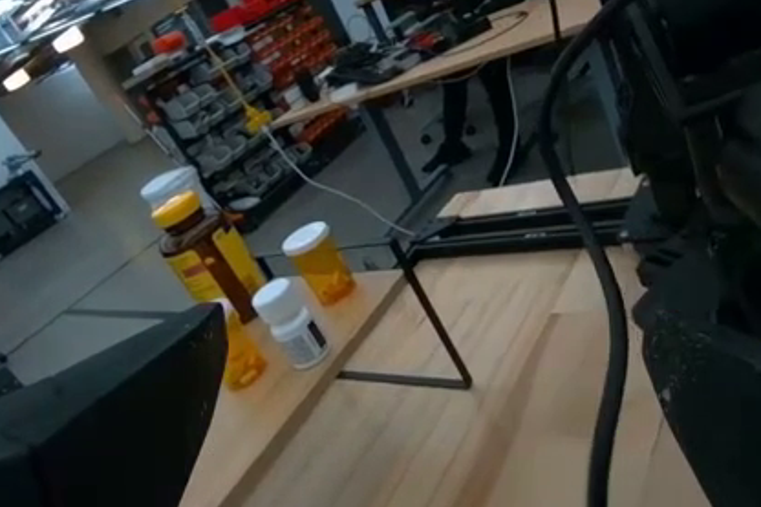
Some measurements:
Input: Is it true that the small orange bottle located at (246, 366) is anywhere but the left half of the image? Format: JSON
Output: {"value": "no"}
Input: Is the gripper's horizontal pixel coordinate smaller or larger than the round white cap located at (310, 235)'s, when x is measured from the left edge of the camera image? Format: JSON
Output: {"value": "larger"}
